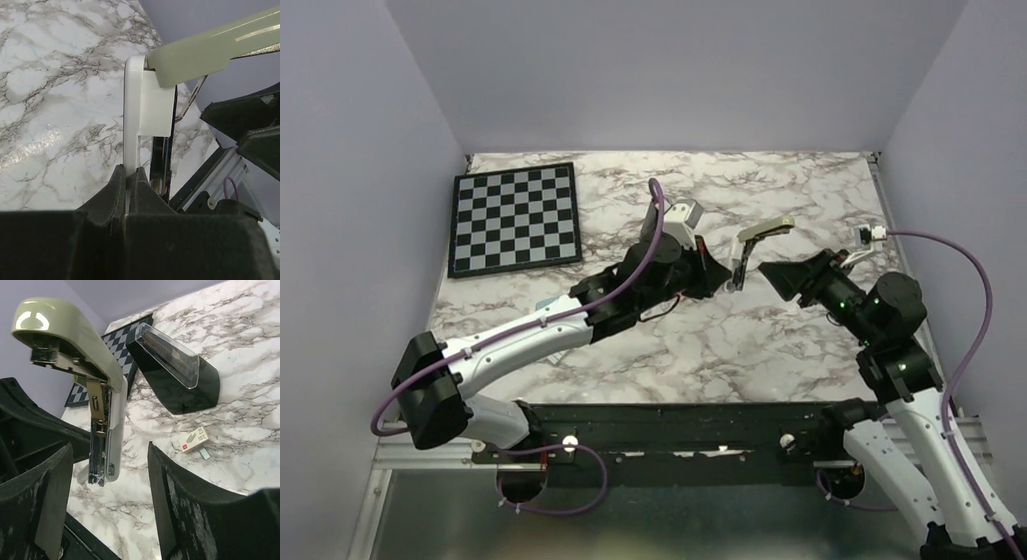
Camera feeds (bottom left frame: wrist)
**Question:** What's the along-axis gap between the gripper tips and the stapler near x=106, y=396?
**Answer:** 4.5 cm

